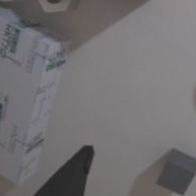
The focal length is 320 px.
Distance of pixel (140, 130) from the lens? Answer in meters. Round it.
around 0.30 m
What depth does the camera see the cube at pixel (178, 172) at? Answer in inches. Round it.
around 11 in
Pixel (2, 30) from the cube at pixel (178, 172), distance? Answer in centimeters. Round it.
around 20 cm
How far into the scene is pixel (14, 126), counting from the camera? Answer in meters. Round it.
around 0.31 m
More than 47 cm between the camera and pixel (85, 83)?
no
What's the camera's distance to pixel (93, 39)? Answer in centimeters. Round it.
around 30 cm
